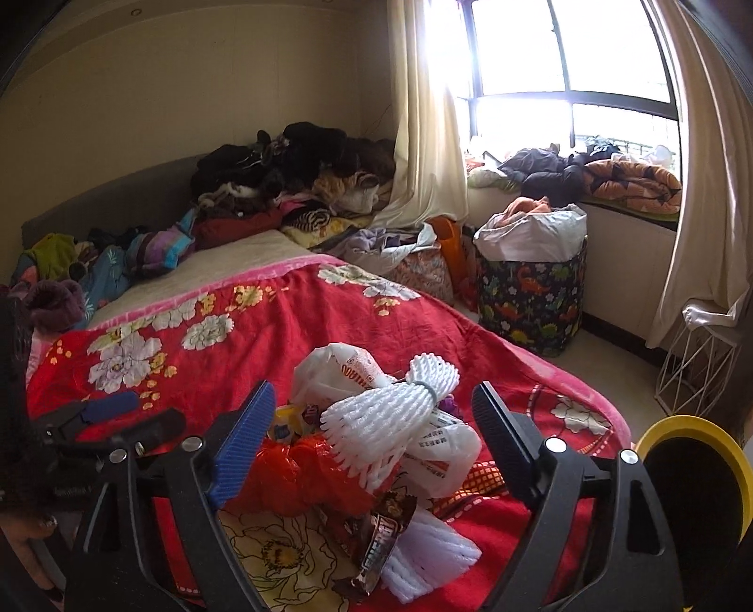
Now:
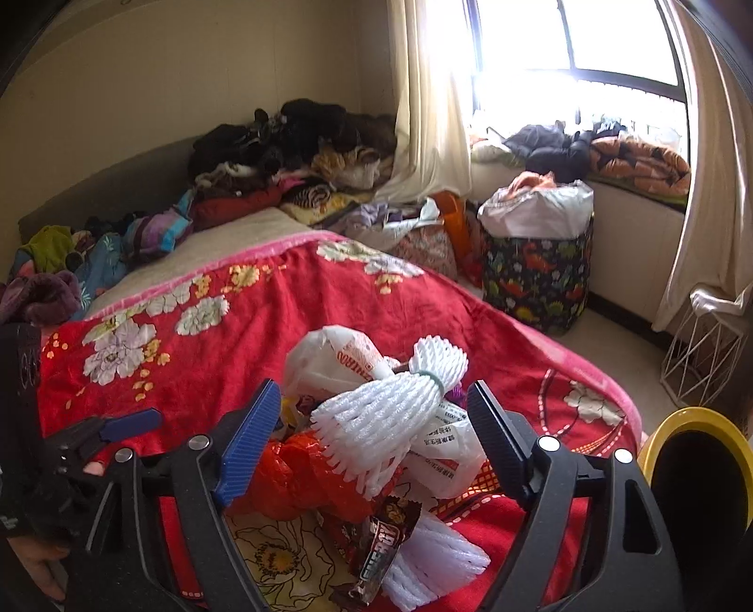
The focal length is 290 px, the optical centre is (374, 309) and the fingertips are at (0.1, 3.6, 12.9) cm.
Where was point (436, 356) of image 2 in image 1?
[429, 369]
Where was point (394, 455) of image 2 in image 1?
[392, 453]
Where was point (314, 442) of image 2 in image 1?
[321, 442]
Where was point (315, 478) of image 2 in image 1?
[322, 474]
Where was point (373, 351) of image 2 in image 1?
[374, 365]
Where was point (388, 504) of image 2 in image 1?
[387, 499]
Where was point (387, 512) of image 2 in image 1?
[386, 507]
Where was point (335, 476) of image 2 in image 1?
[340, 472]
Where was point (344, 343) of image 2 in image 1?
[347, 357]
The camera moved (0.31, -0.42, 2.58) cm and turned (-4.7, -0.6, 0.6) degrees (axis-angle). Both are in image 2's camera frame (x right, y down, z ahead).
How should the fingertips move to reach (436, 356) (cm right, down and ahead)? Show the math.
In image 1: (429, 369)
Lens distortion: too large to triangulate
Estimated depth ≈ 20.1 cm
Right of the camera ≈ 4.4 cm
Down from the camera ≈ 3.4 cm
From the fingertips = (right, down, depth) - fingertips = (4.4, 3.4, 20.1) - (0.1, 3.6, 12.9) = (4.3, -0.2, 7.2) cm
Between the fingers? no
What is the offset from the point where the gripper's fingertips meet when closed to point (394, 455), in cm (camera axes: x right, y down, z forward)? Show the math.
In image 1: (392, 453)
Lens distortion: small
Without the rotation = (392, 453) rotated by (4.7, 0.6, -0.6) degrees = (396, 424)
Shift in y = 424 - 455 = -31 px
Pixels from centre = 424 - 309 = 115 px
Depth = (focal length × move down - pixels from centre × move ahead) / shift = (290 × (-0.42) - 115 × 2.58) / (-31) = (-121.8 - 296.7) / (-31) = -418.5 / (-31) = 13.5 cm
Right of the camera ≈ 1.0 cm
Down from the camera ≈ 7.5 cm
From the fingertips = (right, down, depth) - fingertips = (1.0, 7.5, 13.5) - (0.1, 3.6, 12.9) = (0.9, 3.9, 0.6) cm
Between the fingers? no
